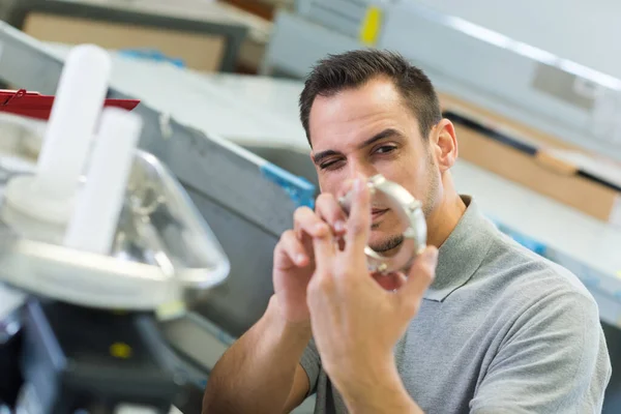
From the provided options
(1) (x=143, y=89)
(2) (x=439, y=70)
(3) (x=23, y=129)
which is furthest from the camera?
(2) (x=439, y=70)

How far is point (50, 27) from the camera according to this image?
10.6ft

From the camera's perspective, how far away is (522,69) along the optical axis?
9.03 ft

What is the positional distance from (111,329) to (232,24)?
3.01m

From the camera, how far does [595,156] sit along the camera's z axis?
101 inches

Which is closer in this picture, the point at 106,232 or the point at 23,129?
the point at 106,232

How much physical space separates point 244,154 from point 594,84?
4.24 feet

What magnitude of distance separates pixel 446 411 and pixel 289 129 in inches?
49.5

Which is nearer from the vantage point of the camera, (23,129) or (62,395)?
(62,395)

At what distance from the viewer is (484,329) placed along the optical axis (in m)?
1.20

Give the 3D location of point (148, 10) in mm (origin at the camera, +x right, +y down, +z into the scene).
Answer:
(-622, -753, 3422)

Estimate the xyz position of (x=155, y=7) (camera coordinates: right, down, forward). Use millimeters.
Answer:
(-608, -783, 3502)

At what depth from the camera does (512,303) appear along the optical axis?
1187 mm

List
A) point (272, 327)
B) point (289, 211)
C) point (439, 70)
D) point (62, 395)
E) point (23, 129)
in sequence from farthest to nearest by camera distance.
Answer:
point (439, 70)
point (289, 211)
point (272, 327)
point (23, 129)
point (62, 395)

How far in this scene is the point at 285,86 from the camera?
9.76ft

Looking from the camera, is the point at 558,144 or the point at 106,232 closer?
the point at 106,232

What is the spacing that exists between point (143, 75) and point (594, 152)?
1.32 m

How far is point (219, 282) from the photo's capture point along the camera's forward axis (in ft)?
2.62

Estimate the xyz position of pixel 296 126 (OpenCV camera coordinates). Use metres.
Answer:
(-0.04, -0.22, 2.39)

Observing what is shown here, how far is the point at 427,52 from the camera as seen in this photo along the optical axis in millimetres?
3004

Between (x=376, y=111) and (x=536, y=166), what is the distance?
4.19 ft

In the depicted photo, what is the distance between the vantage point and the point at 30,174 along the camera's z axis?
88 cm

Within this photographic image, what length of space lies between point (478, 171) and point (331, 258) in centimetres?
173
